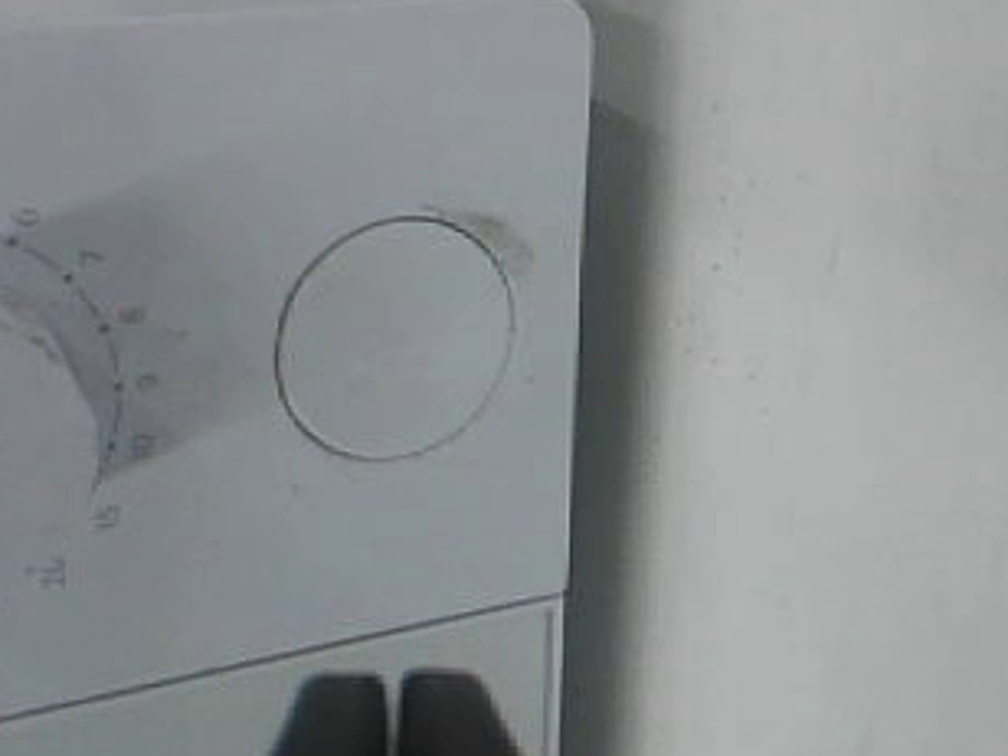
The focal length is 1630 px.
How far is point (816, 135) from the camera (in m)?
0.20
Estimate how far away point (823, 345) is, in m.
0.21
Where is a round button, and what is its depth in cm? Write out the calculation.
Pixel: (394, 338)
Endpoints: (396, 220), (396, 459)
Size in the image = 459 - 220 = 239 px
True size: about 3.5 cm
Depth = focal length * true size / size in the image = 1630 * 3.5 / 239 = 23.9 cm
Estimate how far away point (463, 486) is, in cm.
23.8
